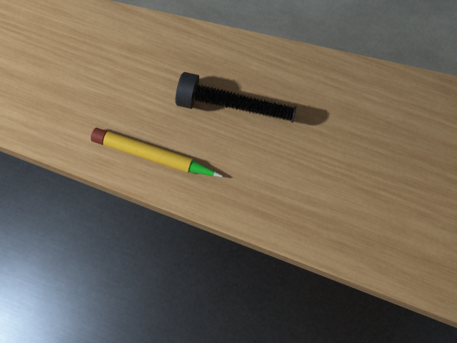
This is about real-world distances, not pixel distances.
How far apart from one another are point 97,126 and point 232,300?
2.759 feet

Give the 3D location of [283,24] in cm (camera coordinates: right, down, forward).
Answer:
(4.8, -12.9, 62.5)

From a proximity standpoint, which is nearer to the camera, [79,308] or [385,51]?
[385,51]

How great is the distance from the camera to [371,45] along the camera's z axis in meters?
0.623

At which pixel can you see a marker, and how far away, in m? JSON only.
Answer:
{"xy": [149, 152], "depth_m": 0.610}

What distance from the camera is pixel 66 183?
146.8 cm

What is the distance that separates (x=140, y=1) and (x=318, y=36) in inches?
6.51

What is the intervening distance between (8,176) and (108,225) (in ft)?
0.771

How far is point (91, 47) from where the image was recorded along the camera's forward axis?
64.9 cm

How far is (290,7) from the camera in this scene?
23.31 inches

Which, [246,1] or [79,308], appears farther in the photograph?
[79,308]

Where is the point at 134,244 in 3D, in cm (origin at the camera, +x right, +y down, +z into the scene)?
(-19.0, 14.8, 143.5)

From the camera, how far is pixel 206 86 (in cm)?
62.0

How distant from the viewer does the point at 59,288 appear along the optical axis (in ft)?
4.638

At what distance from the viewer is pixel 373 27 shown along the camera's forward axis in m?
0.591

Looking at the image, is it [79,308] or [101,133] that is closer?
[101,133]

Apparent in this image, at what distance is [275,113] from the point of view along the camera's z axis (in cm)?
61.2

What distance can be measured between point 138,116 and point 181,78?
0.055 m
